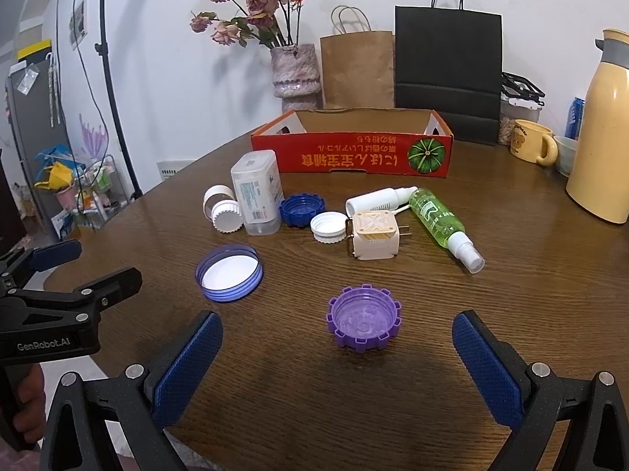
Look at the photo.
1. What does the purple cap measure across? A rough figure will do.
5cm.
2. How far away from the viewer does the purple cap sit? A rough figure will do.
19cm.
